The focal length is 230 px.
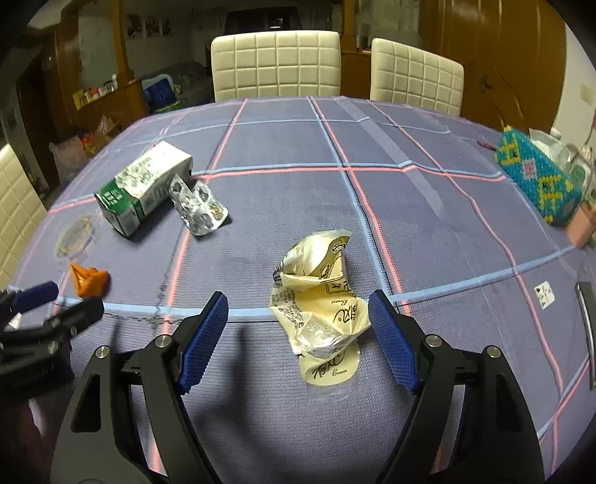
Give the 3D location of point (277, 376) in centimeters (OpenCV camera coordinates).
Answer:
(-1.1, 7.6, 11.0)

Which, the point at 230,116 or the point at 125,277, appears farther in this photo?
the point at 230,116

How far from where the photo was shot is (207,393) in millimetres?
100

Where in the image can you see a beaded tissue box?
(536, 175)

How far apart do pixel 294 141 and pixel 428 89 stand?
654 mm

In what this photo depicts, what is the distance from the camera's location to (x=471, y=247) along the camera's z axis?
170mm

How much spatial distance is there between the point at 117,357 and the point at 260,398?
0.08 m

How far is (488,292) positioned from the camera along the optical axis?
137 millimetres

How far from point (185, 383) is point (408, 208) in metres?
0.22

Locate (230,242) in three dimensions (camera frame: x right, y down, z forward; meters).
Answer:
(-0.052, 0.003, 0.176)

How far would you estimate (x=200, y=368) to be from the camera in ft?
0.24

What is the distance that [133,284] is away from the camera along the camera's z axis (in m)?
0.15

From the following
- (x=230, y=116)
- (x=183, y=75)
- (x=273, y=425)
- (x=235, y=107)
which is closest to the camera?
(x=273, y=425)

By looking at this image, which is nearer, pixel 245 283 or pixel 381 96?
pixel 245 283

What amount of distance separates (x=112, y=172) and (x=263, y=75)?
0.52m

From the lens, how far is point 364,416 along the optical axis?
0.09 m

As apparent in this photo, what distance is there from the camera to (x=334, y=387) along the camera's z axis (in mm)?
105

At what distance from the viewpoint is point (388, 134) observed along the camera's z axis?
33.2cm
